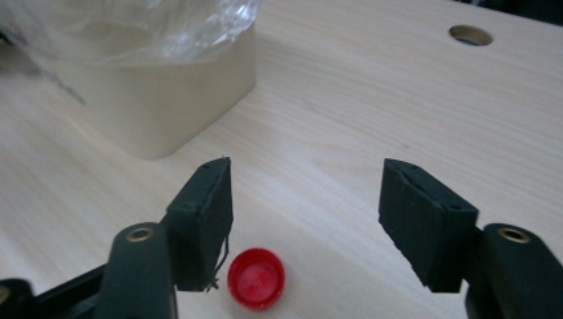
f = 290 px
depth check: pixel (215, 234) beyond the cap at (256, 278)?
No.

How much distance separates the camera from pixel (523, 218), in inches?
Its depth is about 7.7 in.

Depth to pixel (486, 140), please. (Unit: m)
Close to 0.239 m.

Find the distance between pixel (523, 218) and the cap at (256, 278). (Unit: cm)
18.4 cm or so.

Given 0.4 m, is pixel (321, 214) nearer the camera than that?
Yes.

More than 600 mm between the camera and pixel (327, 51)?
No.

